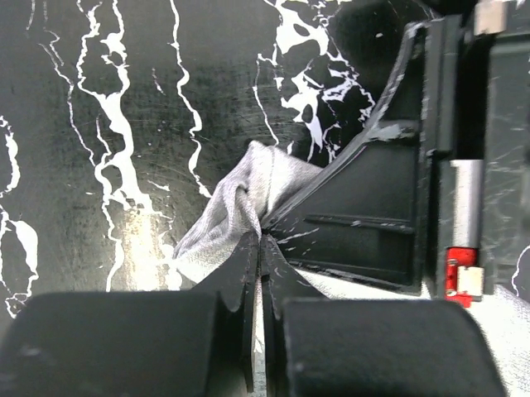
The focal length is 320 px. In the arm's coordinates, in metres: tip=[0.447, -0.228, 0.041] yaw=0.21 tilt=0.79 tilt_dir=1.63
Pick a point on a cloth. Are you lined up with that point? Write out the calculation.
Cloth: pixel (267, 177)
Going straight down, the gripper lands at: (254, 231)
Error right in the picture ≈ 0.003 m
Error up in the picture ≈ 0.030 m
Picture right, in the arm's axes = (cos(yaw), sin(yaw)) = (cos(0.21), sin(0.21)) = (0.978, 0.208)
Picture up, in the arm's axes = (-sin(yaw), cos(yaw)) = (-0.208, 0.978)
Move = error right × picture right + error up × picture up = 0.003 × (0.978, 0.208) + 0.030 × (-0.208, 0.978) = (-0.003, 0.030) m
Goal = tip + move = (0.447, -0.228) + (-0.003, 0.030) = (0.444, -0.198) m
Length of the move = √((-0.003)² + 0.030²) = 0.030 m
Lined up (within 0.02 m)? 0.030 ≥ 0.02, so no
